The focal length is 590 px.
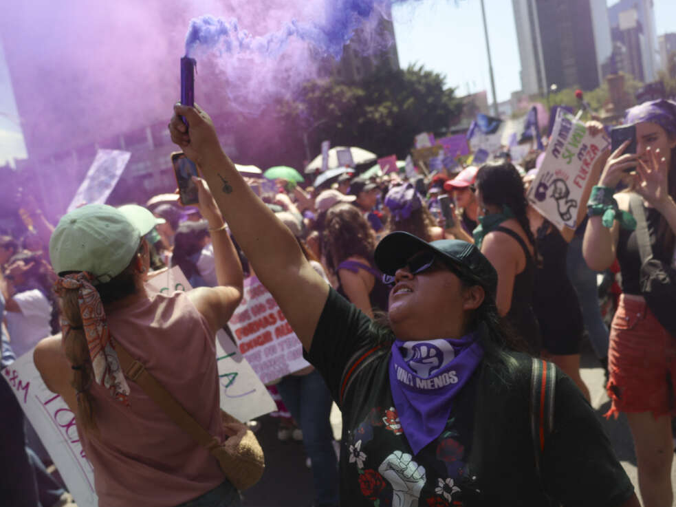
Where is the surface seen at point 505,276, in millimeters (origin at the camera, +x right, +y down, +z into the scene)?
(845, 114, 2918)

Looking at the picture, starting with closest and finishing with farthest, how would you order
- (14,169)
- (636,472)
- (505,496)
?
1. (505,496)
2. (636,472)
3. (14,169)

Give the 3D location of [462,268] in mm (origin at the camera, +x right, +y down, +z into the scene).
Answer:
(316, 38, 1474)

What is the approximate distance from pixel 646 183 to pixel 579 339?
1434 millimetres

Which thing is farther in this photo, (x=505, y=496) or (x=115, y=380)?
(x=115, y=380)

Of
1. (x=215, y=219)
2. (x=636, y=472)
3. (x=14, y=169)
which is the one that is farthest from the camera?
(x=14, y=169)

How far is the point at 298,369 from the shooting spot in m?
3.41

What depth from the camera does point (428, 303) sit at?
1475mm

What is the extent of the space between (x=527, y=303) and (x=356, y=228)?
107 cm

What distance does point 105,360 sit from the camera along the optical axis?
1757 millimetres

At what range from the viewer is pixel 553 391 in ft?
4.20

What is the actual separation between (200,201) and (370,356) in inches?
44.6

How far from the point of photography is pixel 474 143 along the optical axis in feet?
39.0

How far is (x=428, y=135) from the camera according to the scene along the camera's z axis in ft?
45.3

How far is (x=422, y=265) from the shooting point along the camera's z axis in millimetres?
1522

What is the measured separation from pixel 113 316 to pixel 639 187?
2.20 metres

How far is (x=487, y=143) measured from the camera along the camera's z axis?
461 inches

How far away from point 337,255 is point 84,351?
1.91 metres

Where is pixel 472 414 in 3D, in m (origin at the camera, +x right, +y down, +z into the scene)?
(0.30, 0.36, 1.31)

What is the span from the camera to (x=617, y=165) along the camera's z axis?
2.67 meters

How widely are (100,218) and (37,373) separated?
3.89ft

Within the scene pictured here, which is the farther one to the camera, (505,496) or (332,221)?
(332,221)

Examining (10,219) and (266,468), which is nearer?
(266,468)
